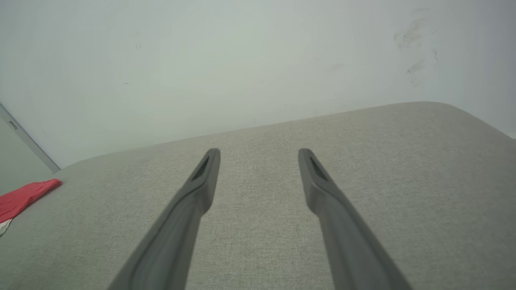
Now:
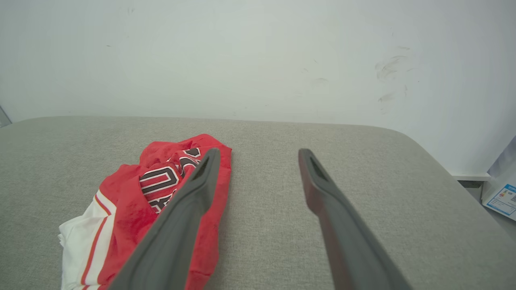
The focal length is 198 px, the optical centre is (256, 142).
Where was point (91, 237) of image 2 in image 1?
hidden
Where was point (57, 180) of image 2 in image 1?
[98, 217]
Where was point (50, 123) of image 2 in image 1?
[90, 165]
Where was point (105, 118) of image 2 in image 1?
[135, 150]
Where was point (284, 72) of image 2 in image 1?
[295, 67]
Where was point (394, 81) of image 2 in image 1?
[419, 48]
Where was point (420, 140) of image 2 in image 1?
[465, 106]
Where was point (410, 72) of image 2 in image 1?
[435, 34]
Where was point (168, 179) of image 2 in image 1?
hidden
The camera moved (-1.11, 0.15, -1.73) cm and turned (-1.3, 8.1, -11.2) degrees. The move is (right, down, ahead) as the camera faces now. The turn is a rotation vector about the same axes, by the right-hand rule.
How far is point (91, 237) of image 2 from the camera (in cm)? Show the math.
Match in image 1: hidden, so can't triangulate
Estimated depth ≈ 18.5 cm
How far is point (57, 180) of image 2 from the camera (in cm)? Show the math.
Match in image 1: (98, 217)
Lens distortion: too large to triangulate
Estimated depth ≈ 30.4 cm
